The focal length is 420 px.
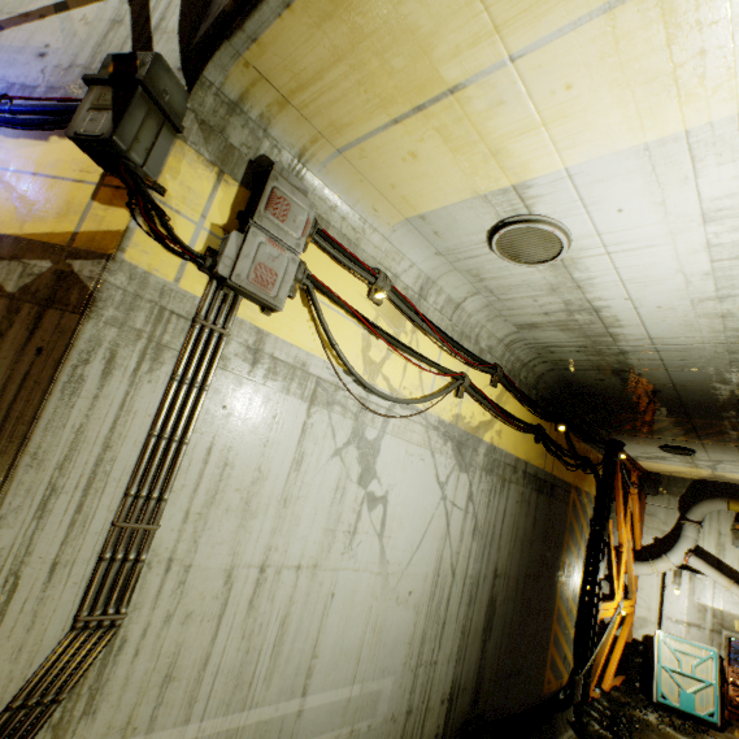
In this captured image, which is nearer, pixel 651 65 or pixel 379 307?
pixel 651 65

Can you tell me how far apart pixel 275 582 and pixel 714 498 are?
15576 millimetres

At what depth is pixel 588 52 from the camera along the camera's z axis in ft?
8.43

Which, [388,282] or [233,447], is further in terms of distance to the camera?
[388,282]

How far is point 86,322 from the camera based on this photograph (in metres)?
2.95

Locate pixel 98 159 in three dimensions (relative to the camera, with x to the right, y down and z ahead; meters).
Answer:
(-1.98, -1.53, 3.14)

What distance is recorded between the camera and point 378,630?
197 inches

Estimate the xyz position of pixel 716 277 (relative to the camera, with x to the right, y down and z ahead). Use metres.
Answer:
(3.58, -0.94, 4.16)

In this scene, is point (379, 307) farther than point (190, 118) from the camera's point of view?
Yes

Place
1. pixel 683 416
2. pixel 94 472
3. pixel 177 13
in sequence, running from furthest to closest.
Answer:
pixel 683 416 > pixel 177 13 > pixel 94 472

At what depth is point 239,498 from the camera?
12.3 ft

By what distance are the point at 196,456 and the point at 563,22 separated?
3.92 meters

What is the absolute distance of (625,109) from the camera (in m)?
2.84

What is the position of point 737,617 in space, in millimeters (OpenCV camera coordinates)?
(11323, 7648, 12254)

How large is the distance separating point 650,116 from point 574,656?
1152 cm

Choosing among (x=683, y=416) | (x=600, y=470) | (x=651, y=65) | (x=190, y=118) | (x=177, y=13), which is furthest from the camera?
(x=600, y=470)

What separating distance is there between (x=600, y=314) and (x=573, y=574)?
7.25 meters

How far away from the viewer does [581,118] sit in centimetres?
299

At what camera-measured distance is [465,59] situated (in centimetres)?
283

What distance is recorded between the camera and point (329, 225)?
174 inches

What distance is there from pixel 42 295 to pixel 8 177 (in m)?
1.20

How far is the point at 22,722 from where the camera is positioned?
2691 mm

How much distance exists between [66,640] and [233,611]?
1.23 metres
